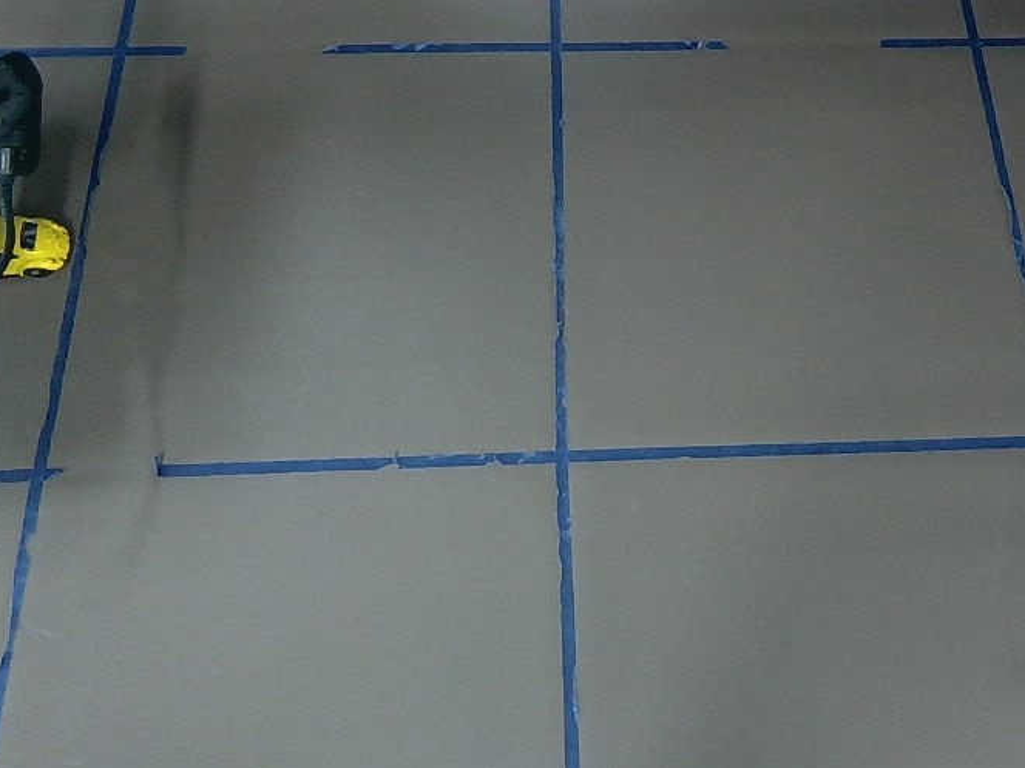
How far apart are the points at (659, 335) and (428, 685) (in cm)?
32.5
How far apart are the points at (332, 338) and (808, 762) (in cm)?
48.9
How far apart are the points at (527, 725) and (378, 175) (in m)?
0.477
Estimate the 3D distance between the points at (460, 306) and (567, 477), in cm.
17.2
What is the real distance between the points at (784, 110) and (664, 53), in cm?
12.7
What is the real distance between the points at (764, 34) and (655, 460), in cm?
43.6
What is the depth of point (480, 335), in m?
0.875
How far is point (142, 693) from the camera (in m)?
0.752
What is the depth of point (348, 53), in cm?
97.9
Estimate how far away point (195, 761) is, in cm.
73.7
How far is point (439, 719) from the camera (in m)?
0.751
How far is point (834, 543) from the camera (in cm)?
81.4
